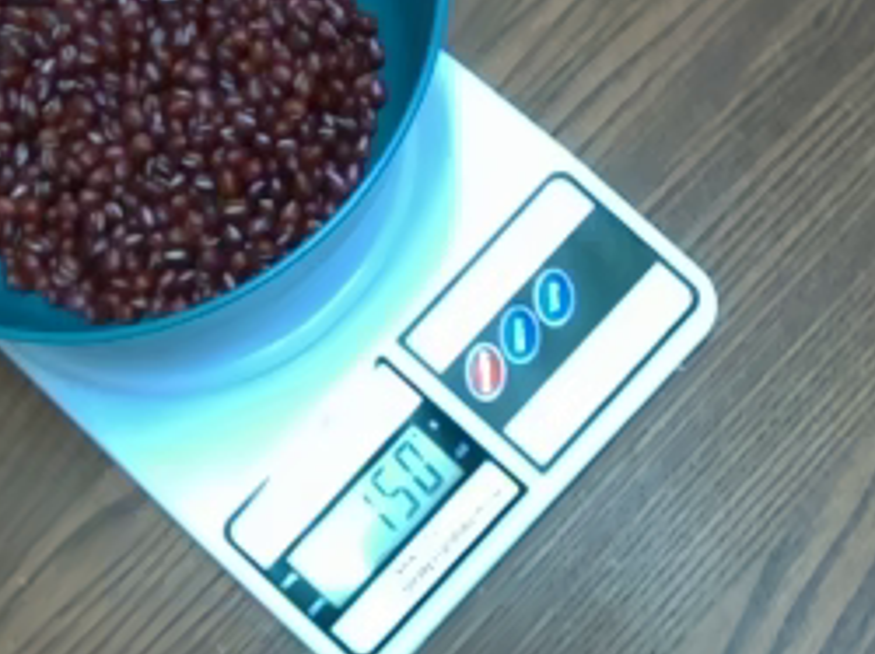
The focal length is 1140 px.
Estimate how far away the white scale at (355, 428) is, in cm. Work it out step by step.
True span ≈ 15.3 cm
Edge pixels: (184, 525), (551, 136)
Apparent span = sqrt((551 - 184)^2 + (525 - 136)^2) = 535 px
Depth = focal length * true span / apparent span = 1140 * 15.3 / 535 = 32.6 cm
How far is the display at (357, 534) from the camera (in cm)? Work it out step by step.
True span ≈ 5.2 cm
Edge pixels: (313, 582), (440, 446)
Apparent span = sqrt((440 - 313)^2 + (582 - 446)^2) = 186 px
Depth = focal length * true span / apparent span = 1140 * 5.2 / 186 = 31.9 cm
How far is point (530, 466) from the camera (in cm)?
31.8
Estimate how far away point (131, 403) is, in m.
0.328
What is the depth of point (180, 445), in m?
0.325
